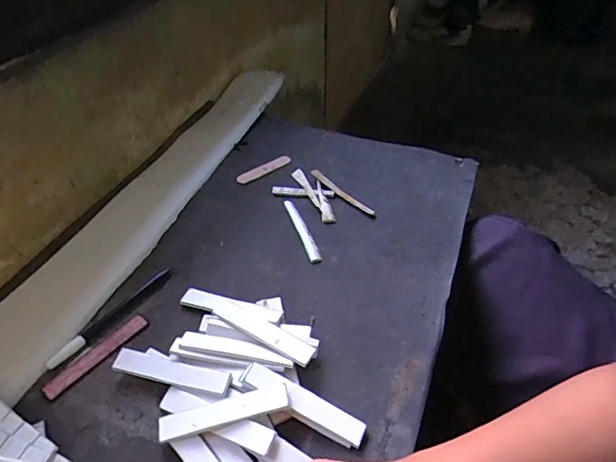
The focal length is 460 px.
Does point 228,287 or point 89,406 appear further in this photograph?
point 228,287

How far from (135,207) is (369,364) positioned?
352mm

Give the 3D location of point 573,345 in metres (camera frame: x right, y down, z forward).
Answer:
(0.268, 0.116, 0.469)

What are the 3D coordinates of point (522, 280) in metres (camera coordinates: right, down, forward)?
(0.233, 0.054, 0.504)

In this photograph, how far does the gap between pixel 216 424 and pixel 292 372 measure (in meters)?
0.077

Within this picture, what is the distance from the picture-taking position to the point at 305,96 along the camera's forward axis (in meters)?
1.156

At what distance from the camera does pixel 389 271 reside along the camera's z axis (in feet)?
1.674

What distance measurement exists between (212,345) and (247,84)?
529 millimetres

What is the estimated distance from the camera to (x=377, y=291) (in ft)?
1.609

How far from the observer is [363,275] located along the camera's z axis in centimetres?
50.8

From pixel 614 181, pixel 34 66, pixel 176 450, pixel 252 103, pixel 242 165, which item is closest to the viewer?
pixel 176 450

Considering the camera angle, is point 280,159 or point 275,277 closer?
point 275,277

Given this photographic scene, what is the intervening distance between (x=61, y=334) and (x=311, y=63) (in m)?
1.057

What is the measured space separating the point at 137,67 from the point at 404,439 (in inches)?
21.75

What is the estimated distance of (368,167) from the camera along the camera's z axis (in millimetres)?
654

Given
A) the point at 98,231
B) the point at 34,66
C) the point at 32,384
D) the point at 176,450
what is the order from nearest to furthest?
the point at 176,450 → the point at 32,384 → the point at 34,66 → the point at 98,231

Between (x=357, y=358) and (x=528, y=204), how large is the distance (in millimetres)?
1002

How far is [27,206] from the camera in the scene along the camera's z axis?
1.663 feet

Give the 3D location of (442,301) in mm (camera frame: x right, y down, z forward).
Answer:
(136, 72, 468)

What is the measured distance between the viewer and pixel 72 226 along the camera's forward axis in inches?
22.50

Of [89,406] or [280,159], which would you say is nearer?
[89,406]

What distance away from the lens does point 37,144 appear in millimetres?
499

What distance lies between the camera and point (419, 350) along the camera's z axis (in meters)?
0.437
